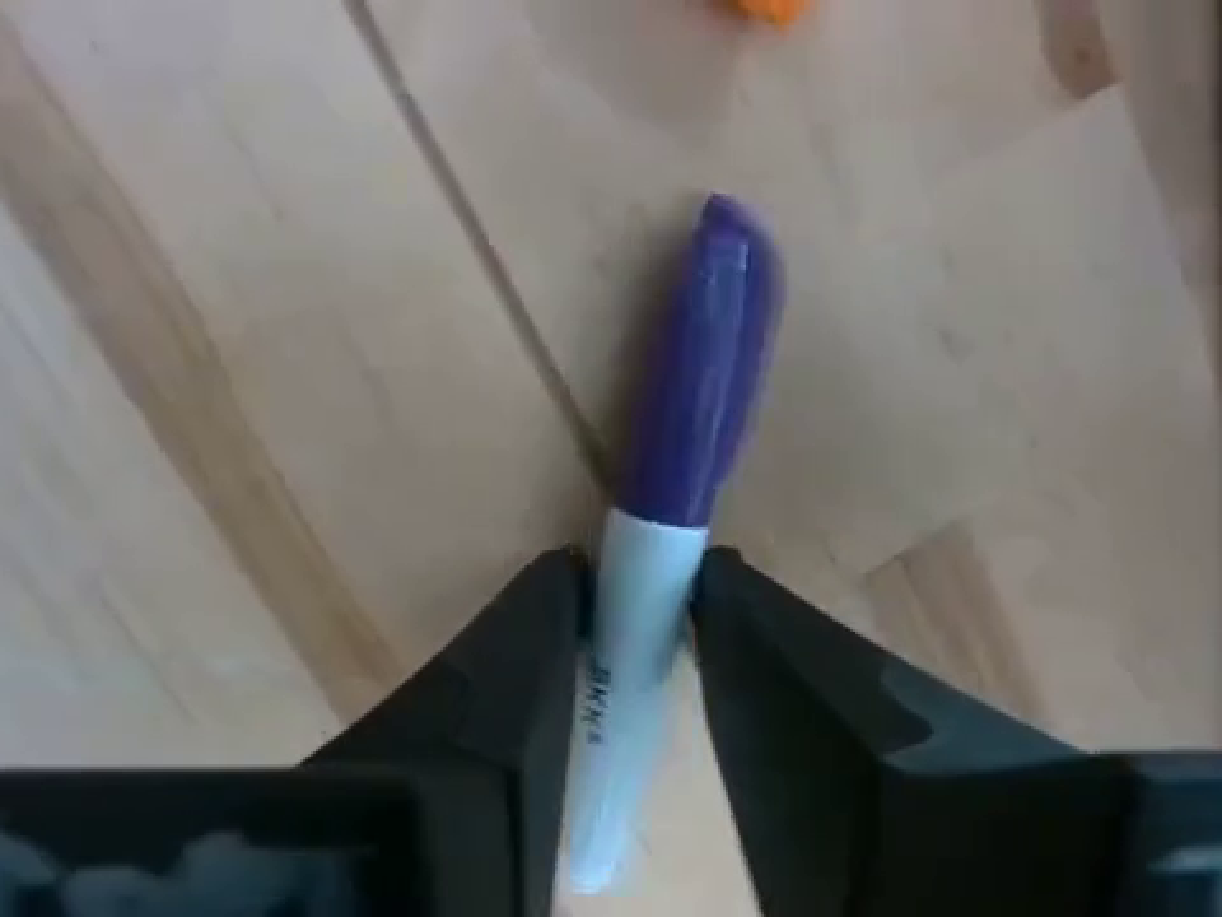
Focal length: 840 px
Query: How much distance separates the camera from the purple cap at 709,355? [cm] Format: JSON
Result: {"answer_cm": 8.6}
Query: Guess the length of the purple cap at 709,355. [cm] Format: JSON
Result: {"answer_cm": 3.4}
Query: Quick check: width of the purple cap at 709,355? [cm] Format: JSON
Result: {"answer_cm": 1.2}
